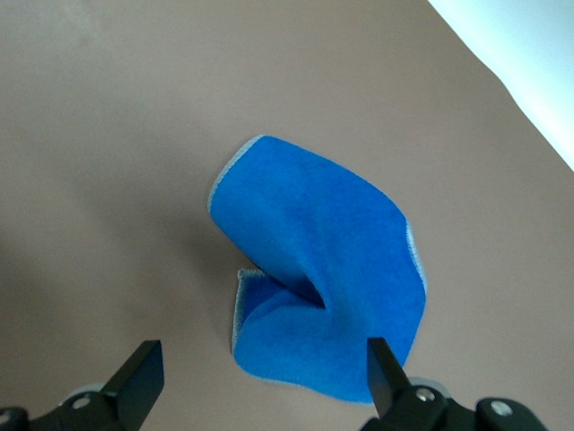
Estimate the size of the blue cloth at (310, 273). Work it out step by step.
True size: about 15.0 cm
Endpoints: (282, 382), (339, 166)
Size in pixels = sqrt((339 - 282)^2 + (382 - 166)^2) = 223 px
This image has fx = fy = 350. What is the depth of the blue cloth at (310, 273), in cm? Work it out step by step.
Depth = focal length * true size / size in pixels = 350 * 15.0 / 223 = 23.5 cm
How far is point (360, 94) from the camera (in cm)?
27.2
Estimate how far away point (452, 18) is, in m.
0.29
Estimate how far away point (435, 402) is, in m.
0.10
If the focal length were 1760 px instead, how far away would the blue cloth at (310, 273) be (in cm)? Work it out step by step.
Depth = focal length * true size / size in pixels = 1760 * 15.0 / 223 = 118.4 cm
